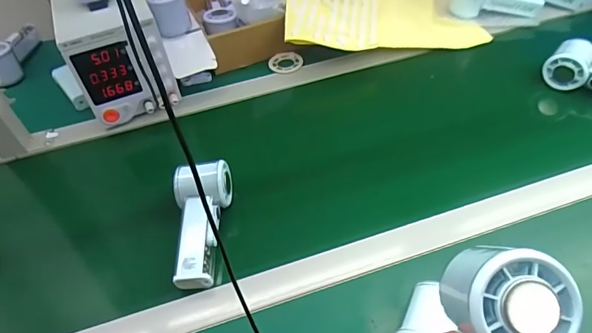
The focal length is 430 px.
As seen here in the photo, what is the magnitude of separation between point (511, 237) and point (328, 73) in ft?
1.29

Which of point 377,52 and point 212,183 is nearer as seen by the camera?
point 212,183

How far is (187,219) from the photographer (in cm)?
50.3

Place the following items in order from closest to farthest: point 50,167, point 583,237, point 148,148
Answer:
point 583,237 < point 50,167 < point 148,148

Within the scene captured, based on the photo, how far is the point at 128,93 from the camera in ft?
2.05

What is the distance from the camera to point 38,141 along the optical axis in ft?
2.12

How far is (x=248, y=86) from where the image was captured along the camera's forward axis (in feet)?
2.32

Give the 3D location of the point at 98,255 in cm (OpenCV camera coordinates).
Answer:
(-40.1, 18.2, 86.8)

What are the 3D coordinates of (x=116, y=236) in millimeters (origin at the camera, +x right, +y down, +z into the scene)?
(-363, 142, 865)

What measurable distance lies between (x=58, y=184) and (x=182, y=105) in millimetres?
269

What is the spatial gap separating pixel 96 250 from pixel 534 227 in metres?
0.78

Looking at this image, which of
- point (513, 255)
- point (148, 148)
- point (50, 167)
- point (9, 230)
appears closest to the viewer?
point (513, 255)

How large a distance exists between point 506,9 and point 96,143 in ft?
2.50

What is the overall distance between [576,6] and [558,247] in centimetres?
55.1

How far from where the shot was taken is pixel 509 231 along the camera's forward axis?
475mm

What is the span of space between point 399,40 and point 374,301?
1.446 ft

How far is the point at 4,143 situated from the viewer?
60.9cm

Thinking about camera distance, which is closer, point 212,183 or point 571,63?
point 212,183

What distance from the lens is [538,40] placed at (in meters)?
0.80

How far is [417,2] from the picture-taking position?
0.81 m

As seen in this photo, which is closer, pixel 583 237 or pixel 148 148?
pixel 583 237

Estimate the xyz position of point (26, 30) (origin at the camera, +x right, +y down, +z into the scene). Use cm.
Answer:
(-52.8, -26.7, 83.6)

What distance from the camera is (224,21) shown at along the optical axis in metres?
0.73
